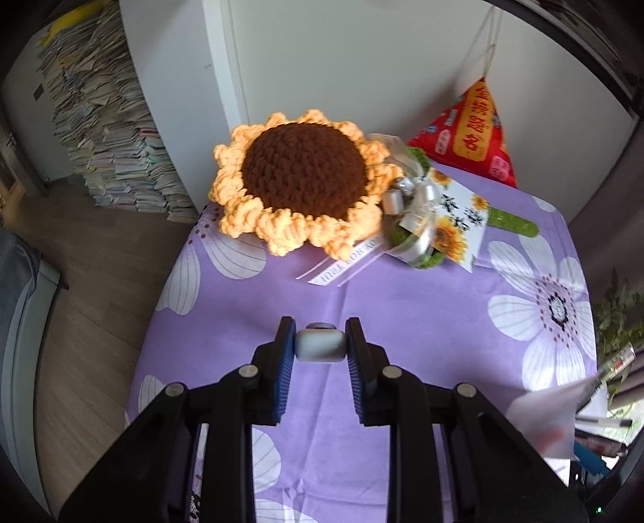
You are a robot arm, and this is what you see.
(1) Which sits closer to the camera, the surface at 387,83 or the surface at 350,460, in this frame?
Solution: the surface at 350,460
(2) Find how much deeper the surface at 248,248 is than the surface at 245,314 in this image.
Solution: 3.4 cm
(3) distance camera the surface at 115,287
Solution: 75.6 cm
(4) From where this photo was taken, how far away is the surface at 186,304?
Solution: 21.4 cm
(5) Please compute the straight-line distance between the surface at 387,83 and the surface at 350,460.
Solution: 57.1 cm
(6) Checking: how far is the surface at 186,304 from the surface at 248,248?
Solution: 8.7 cm
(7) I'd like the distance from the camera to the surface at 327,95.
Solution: 43.1 cm
